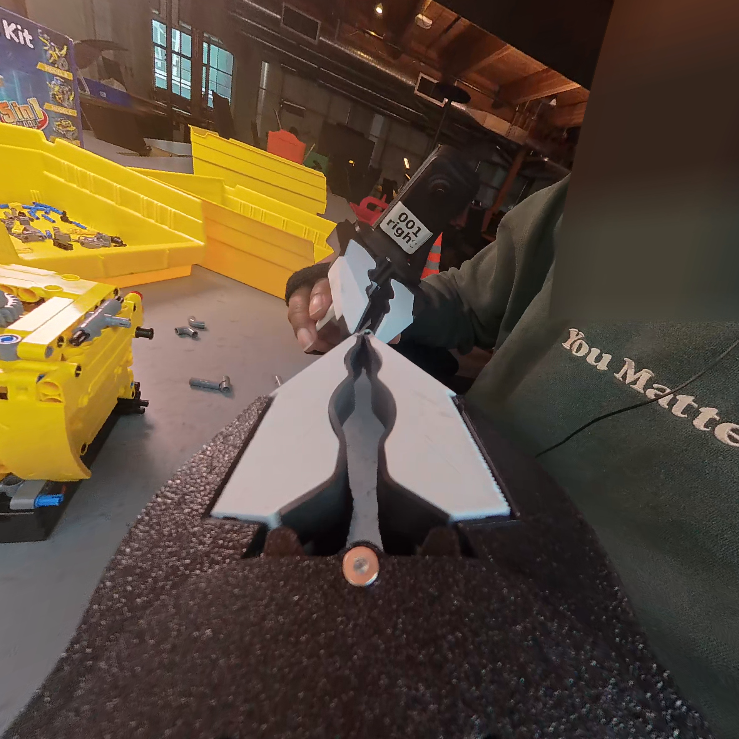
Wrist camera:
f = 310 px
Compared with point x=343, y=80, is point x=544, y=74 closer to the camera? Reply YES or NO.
YES.

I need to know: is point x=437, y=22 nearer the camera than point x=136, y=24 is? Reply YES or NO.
NO.

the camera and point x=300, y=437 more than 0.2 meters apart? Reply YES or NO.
NO.

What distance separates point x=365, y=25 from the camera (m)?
4.52

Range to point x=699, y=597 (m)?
0.15

